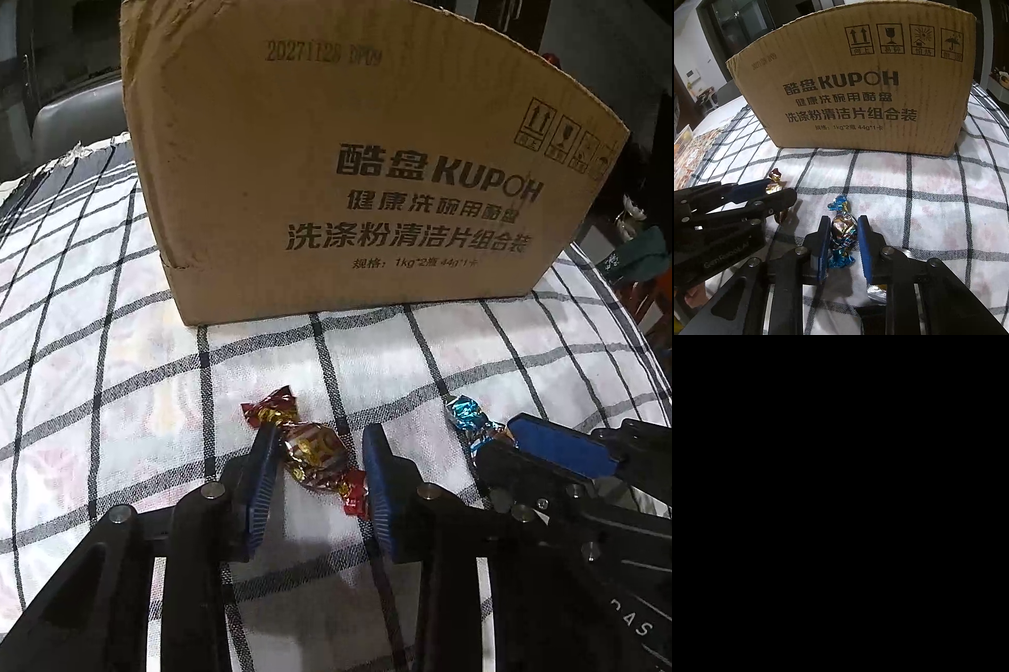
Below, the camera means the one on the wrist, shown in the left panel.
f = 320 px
Distance, the surface at (272, 612) to the blue candy at (466, 413)? Roughly is fine.
118 millimetres
Give the 3D distance separating the surface at (221, 173) and the brown KUPOH cardboard box at (351, 170). Roughly is fine.
43 millimetres
The blue candy at (466, 413) or the brown KUPOH cardboard box at (351, 170), which one's closer?
The brown KUPOH cardboard box
So which is further, the surface at (328, 395) or the surface at (371, 217)?
The surface at (328, 395)
The surface at (272, 612) — depth? Roughly is fine.
83 millimetres
Range to the surface at (287, 208)? Roughly is fine.
107 millimetres
